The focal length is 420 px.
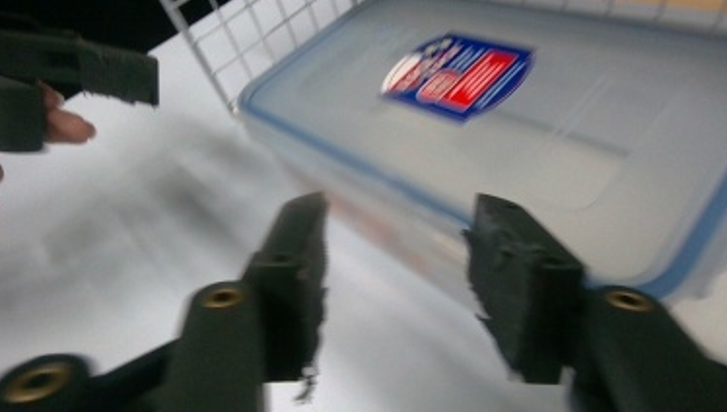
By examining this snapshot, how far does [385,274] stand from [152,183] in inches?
7.99

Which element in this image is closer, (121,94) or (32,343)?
(121,94)

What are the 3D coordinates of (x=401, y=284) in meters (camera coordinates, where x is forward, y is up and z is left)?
(0.212, -0.039, -0.019)

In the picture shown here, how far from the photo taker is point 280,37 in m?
0.41

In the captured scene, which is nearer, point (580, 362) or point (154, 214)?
point (580, 362)

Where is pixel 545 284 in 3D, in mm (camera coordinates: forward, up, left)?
(76, -14, -33)

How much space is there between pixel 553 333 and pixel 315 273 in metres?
0.05

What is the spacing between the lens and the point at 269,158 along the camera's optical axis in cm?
30.2

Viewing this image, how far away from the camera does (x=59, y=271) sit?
0.28 m

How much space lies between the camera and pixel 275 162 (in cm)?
29.7

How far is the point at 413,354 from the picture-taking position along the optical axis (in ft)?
0.62

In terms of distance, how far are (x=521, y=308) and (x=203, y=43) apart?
0.47 metres

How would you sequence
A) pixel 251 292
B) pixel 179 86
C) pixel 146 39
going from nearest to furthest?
pixel 251 292 → pixel 179 86 → pixel 146 39

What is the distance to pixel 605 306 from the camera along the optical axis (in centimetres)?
7.1

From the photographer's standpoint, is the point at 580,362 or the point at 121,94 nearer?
the point at 580,362

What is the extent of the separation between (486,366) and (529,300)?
0.11 m

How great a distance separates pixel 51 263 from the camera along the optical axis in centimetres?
28.3

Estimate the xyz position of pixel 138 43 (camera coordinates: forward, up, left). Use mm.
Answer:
(567, 220, 304)

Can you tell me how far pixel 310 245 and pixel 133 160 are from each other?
1.029ft

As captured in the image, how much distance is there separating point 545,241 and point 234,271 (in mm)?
197

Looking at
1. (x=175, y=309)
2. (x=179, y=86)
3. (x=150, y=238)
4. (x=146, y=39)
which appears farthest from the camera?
(x=146, y=39)

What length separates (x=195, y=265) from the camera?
9.97 inches

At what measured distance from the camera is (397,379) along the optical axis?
18.2cm
